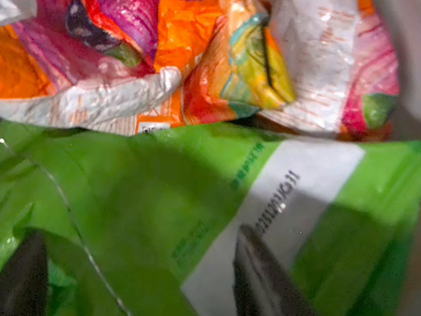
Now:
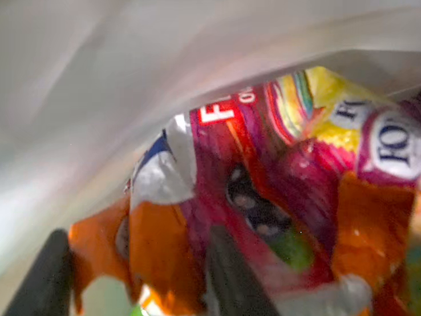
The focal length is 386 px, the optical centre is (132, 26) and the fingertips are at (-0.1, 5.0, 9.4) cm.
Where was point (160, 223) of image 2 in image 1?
out of view
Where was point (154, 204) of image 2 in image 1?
out of view
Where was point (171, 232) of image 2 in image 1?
[2, 44]
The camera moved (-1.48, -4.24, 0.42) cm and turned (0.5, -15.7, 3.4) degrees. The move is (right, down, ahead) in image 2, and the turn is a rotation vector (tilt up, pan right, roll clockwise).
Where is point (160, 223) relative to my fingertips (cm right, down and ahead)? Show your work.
Match in image 1: out of view, so can't triangulate
Depth by eye ≈ 10.9 cm
Right of the camera ≈ 0.8 cm
Down from the camera ≈ 5.2 cm
Offset = (right, down, depth) - fingertips = (0.8, 5.2, 10.9) - (-0.1, 5.0, 9.4) = (0.9, 0.2, 1.5) cm
Between the fingers? maybe
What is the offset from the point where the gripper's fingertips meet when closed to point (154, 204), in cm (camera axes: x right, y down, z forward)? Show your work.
Match in image 1: out of view, so can't triangulate
Depth by eye ≈ 11.3 cm
Right of the camera ≈ 0.6 cm
Down from the camera ≈ 4.9 cm
Offset = (right, down, depth) - fingertips = (0.6, 4.9, 11.3) - (-0.1, 5.0, 9.4) = (0.7, -0.1, 1.9) cm
Between the fingers? no
